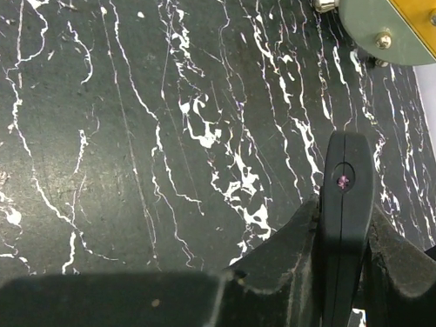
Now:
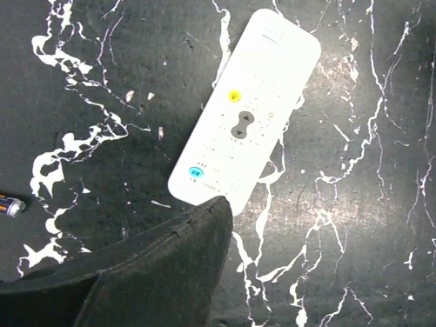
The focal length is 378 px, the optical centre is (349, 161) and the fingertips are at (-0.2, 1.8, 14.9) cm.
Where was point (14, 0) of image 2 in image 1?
out of view
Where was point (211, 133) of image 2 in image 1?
out of view
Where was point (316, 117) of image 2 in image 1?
out of view
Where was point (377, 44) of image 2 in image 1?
[39, 168]
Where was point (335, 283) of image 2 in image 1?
out of view
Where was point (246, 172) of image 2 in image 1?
out of view
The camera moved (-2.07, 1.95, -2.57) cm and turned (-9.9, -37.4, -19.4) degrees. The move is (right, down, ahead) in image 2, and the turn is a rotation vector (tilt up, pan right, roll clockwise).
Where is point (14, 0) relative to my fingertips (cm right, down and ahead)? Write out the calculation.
Same point in image 1: out of view, so can't triangulate
Depth by eye: about 20.7 cm
Right of the camera: about -18.6 cm
Down from the camera: about -8.9 cm
Offset = (right, down, depth) - fingertips = (-18.6, -8.9, 20.7) - (-0.2, 1.8, 14.9) = (-18.4, -10.7, 5.8) cm
Between the fingers? no
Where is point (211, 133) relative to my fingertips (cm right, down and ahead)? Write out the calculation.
Same point in image 1: out of view, so can't triangulate
Depth by eye: about 23.1 cm
Right of the camera = (x - centre x) * depth / focal length = (211 - 349) * 23.1 / 378 = -8.4 cm
Down from the camera = (y - centre y) * depth / focal length = (133 - 161) * 23.1 / 378 = -1.7 cm
Offset = (right, down, depth) - fingertips = (-8.4, -1.7, 23.1) - (-0.2, 1.8, 14.9) = (-8.2, -3.5, 8.2) cm
Between the fingers? no
